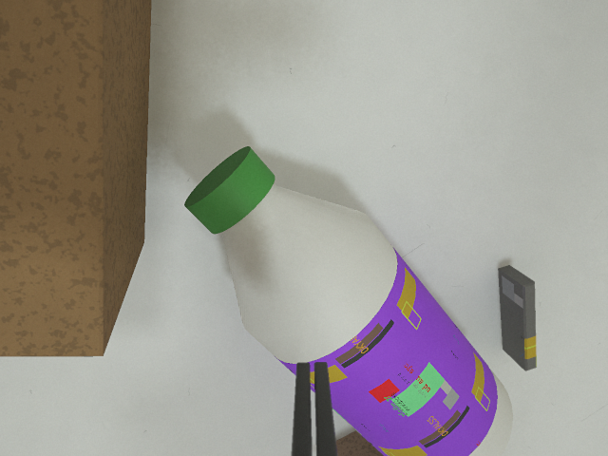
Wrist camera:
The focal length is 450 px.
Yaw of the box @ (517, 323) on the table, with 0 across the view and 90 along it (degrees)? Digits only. 78
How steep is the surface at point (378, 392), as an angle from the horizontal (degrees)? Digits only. 12
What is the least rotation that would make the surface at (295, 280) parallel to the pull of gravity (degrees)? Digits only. 60
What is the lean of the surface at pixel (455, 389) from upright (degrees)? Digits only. 62
